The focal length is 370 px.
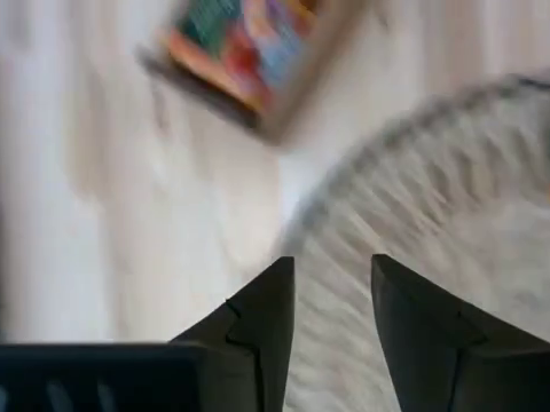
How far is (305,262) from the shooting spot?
227mm

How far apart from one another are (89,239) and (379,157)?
0.687ft

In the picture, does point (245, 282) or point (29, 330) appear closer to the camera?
point (245, 282)

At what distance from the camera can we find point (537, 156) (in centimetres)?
19.2

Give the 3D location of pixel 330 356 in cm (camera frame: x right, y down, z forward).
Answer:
(3.5, 9.3, 22.7)

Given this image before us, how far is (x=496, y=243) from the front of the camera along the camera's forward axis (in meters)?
0.198

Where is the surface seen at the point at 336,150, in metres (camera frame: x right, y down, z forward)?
(0.038, -0.034, 0.227)

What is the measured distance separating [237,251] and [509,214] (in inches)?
6.44

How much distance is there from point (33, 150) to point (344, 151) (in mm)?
227

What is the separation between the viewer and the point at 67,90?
27.6cm

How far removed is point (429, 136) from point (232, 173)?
123 mm

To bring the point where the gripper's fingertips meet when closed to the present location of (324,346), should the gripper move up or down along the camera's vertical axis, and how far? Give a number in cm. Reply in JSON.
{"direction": "down", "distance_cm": 6.7}

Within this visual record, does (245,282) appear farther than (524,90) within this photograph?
Yes

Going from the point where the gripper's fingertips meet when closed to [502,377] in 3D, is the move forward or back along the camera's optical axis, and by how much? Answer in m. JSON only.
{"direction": "back", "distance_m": 0.062}

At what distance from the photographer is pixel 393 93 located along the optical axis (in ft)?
0.710

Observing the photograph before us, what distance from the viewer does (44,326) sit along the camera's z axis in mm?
287

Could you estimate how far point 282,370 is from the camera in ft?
0.270

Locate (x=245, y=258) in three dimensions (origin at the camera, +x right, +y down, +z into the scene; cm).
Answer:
(-1.8, 3.4, 24.4)

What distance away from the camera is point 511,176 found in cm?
19.6

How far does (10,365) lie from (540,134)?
236 millimetres

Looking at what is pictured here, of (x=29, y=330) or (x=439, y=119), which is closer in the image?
(x=439, y=119)

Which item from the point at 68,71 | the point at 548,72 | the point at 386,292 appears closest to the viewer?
the point at 386,292

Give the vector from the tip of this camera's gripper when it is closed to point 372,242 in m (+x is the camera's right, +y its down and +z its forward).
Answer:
(0.040, 0.001, 0.108)

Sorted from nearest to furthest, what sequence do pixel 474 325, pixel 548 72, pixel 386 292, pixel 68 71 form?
pixel 474 325
pixel 386 292
pixel 548 72
pixel 68 71

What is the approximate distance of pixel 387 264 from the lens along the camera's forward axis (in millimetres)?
97

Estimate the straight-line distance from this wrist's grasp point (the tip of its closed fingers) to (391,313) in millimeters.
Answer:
25

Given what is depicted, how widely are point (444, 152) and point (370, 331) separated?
0.113 meters
